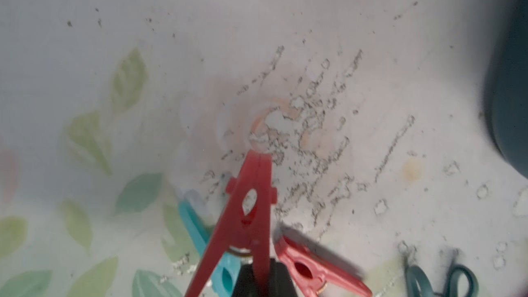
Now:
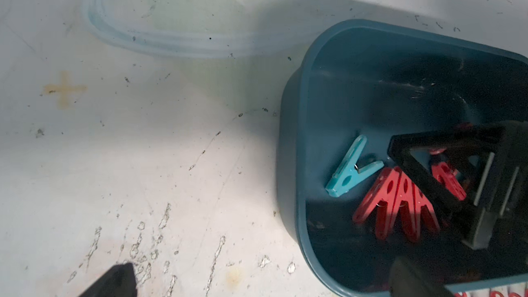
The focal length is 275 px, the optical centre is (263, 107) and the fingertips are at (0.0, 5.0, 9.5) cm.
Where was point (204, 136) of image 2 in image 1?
out of view
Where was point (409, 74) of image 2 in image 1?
out of view
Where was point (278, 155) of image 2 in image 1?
[504, 45]
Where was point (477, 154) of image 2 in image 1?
out of view
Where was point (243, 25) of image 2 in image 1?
out of view
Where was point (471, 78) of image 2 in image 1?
out of view
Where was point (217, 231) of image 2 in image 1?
[407, 107]
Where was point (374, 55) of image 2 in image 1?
out of view
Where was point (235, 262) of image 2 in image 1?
[418, 154]
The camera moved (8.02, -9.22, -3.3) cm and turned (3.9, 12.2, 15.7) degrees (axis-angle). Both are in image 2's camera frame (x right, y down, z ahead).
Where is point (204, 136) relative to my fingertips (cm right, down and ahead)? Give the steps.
Same point in image 1: out of view, so can't triangulate
Depth by eye ≈ 20.9 cm
Right of the camera ≈ -4.5 cm
Down from the camera ≈ 2.0 cm
Offset = (right, down, depth) - fingertips = (-4.5, 2.0, 20.9) - (0.0, 5.0, 9.5) = (-4.5, -3.0, 11.4) cm
Between the fingers? no
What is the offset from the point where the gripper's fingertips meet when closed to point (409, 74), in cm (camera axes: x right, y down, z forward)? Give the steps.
Same point in image 1: out of view, so can't triangulate
Depth by eye ≈ 25.4 cm
Right of the camera ≈ 13.6 cm
Down from the camera ≈ -2.9 cm
Offset = (right, down, depth) - fingertips = (13.6, -2.9, 25.4) - (0.0, 5.0, 9.5) = (13.6, -7.9, 15.9) cm
Between the fingers? no
